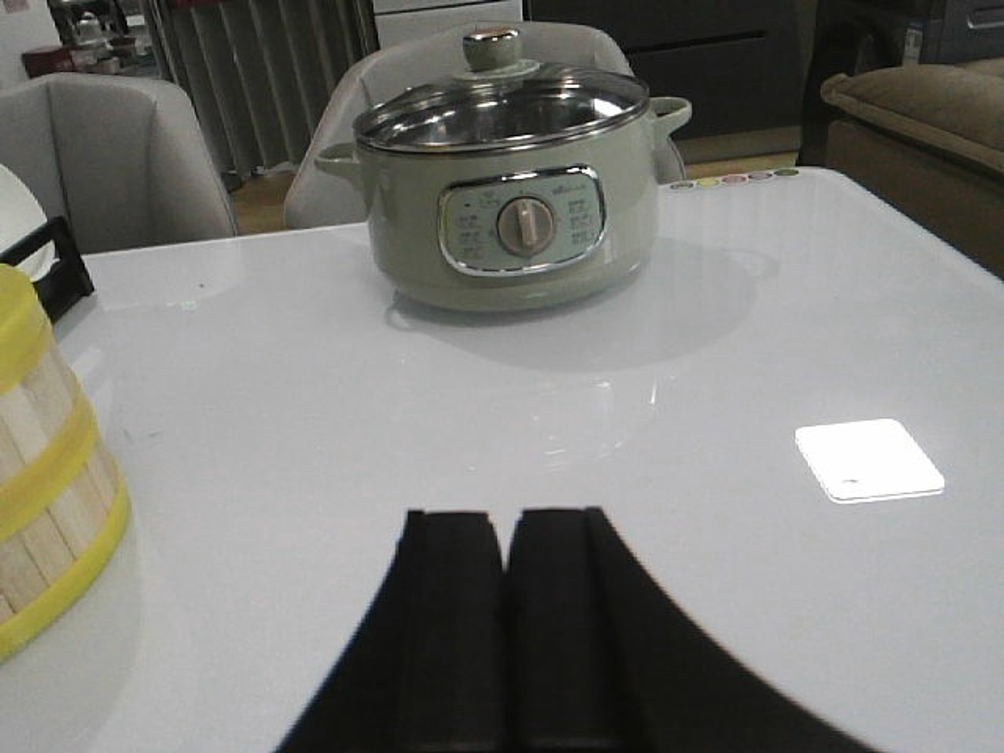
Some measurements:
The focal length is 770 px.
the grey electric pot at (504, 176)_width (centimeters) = 26
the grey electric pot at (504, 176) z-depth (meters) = 0.53
